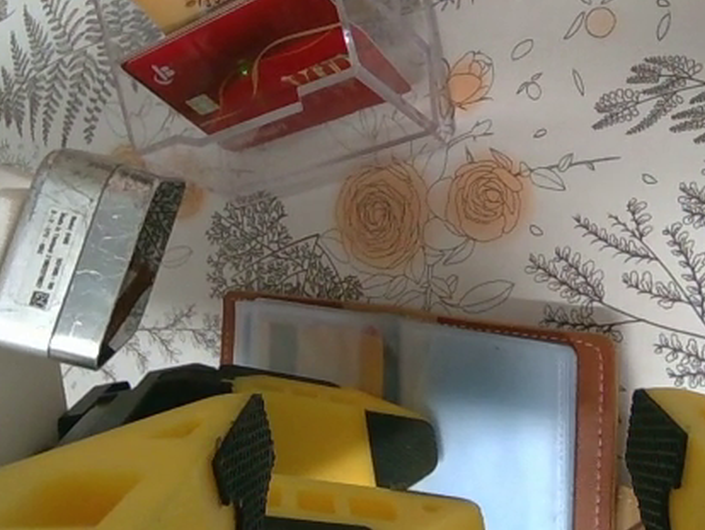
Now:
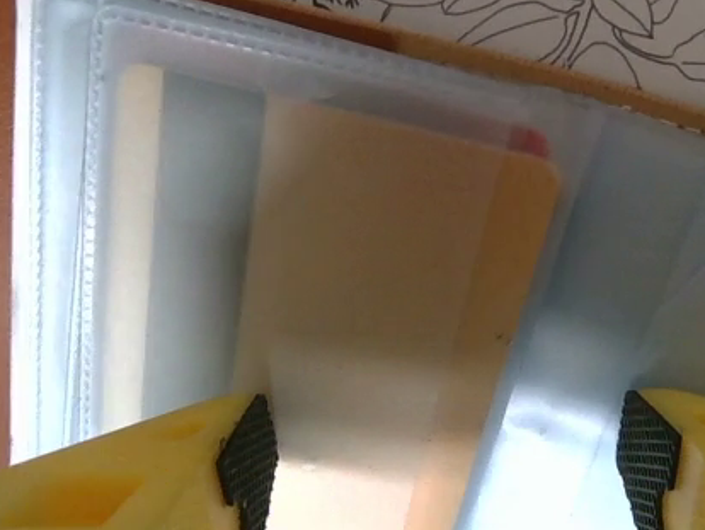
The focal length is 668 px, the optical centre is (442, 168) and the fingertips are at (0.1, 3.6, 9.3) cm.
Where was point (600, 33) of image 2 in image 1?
[435, 298]
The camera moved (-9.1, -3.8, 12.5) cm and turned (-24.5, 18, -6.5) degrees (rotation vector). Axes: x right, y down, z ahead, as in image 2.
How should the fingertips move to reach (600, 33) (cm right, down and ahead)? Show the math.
In image 1: (435, 298)
Lens distortion: small
Without the rotation = (435, 298) rotated by (24.5, -18, 6.5) degrees = (214, -10)
Shift in x = 214 − 600 = -386 px
Pixels from centre = 214 − 442 = -228 px
Depth = (focal length × move right − pixels from centre × move ahead) / shift = (668 × (-9.1) − (-228) × 12.5) / (-386) = (-6078.8 − (-2850)) / (-386) = -3228.8 / (-386) = 8.4 cm
Right of the camera = (x − centre x) × depth / focal length = (600 − 442) × 8.4 / 668 = 2.0 cm
Down from the camera = (y − centre y) × depth / focal length = (33 − 168) × 8.4 / 668 = -1.7 cm
From the fingertips = (right, down, depth) − fingertips = (2.0, -1.7, 8.4) − (0.1, 3.6, 9.3) = (1.9, -5.3, -0.9) cm
Would the fingertips close on that exact spot? no
